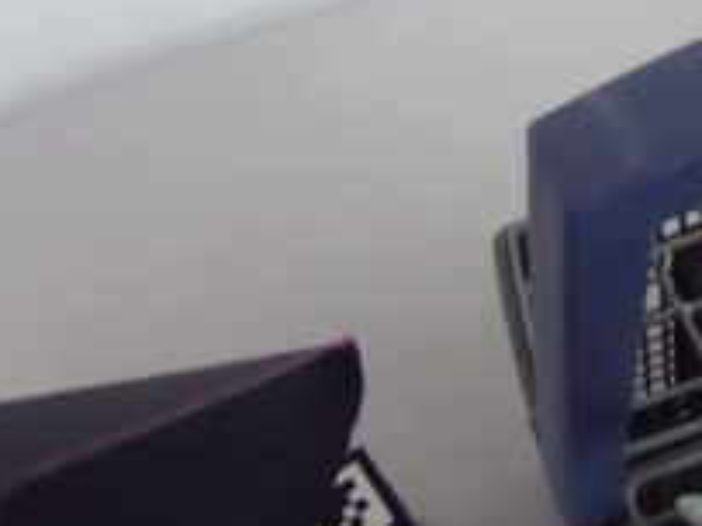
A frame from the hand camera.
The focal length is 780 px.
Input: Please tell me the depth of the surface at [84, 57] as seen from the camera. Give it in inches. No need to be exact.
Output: 22 in
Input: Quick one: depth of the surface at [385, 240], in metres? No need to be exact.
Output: 0.38 m
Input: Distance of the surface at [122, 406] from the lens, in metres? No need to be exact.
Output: 0.07 m
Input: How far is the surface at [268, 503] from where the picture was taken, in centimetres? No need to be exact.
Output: 9 cm
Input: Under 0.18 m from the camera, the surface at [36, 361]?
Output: No
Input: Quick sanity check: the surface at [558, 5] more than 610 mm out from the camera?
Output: No
